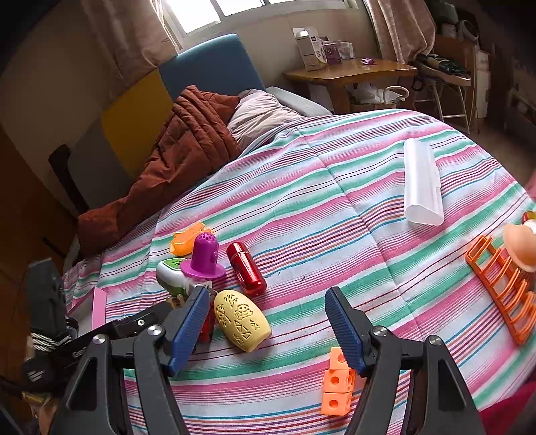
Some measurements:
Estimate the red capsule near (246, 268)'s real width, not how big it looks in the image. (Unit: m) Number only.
0.026
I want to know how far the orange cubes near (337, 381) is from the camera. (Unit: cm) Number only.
12.3
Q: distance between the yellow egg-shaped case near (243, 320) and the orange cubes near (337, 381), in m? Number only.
0.102
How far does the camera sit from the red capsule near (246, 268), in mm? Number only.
220
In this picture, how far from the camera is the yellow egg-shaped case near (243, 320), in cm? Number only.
18.0
